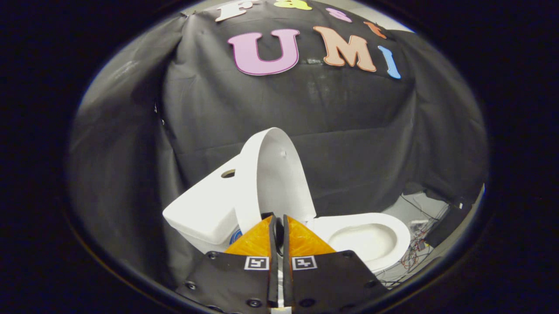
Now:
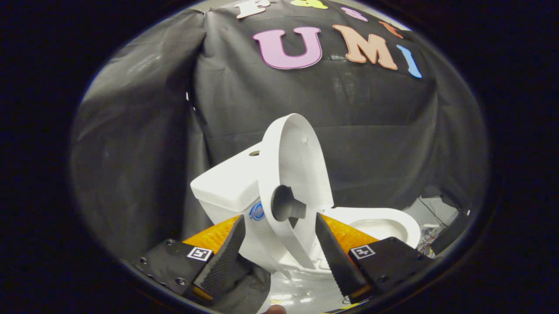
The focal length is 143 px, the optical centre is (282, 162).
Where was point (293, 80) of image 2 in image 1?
[266, 86]
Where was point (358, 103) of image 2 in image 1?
[334, 108]
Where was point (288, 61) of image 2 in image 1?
[262, 66]
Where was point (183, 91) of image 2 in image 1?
[151, 103]
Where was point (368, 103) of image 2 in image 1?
[345, 107]
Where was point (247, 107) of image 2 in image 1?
[218, 118]
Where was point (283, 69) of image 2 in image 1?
[256, 75]
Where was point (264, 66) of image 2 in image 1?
[237, 73]
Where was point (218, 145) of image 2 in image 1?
[190, 161]
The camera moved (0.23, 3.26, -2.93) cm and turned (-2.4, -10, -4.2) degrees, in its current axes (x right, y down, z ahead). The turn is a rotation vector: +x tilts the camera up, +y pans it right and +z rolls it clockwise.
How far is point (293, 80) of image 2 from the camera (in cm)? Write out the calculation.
In image 1: (266, 86)
Lens distortion: too large to triangulate
Depth by eye ~ 51.2 cm
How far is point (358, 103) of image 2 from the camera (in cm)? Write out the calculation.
In image 1: (334, 108)
Lens distortion: too large to triangulate
Depth by eye ~ 54.5 cm
